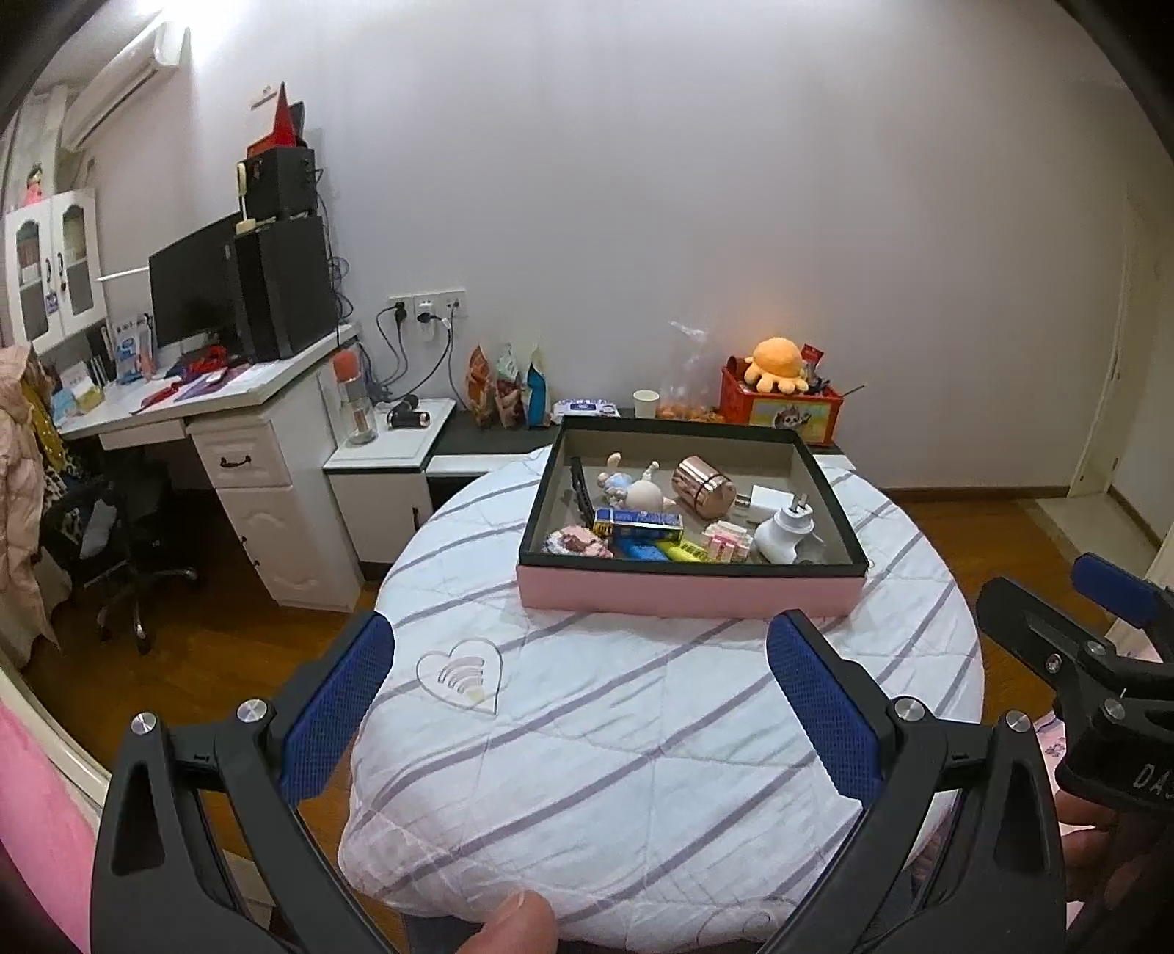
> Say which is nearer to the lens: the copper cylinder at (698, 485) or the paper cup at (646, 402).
copper cylinder
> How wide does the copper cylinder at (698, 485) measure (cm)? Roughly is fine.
5
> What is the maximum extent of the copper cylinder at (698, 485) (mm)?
68
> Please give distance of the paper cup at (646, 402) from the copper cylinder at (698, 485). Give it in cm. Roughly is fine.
89
